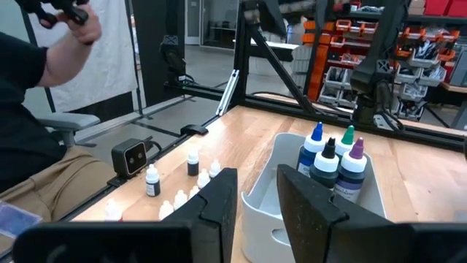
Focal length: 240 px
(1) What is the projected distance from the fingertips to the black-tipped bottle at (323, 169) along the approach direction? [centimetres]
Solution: 15.5 cm
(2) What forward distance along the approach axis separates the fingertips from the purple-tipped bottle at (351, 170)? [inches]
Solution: 6.1 in
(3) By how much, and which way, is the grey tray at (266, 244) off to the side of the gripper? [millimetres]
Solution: right 20 mm
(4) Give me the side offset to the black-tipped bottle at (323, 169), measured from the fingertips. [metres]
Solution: right 0.095 m
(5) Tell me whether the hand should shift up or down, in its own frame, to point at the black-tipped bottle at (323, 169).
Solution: down
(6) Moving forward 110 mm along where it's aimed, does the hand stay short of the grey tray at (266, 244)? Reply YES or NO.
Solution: NO
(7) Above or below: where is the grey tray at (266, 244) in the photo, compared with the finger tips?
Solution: below
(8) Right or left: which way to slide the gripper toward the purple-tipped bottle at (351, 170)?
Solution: right
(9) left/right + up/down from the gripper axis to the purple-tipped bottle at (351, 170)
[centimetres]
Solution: right 12.9 cm; down 8.7 cm
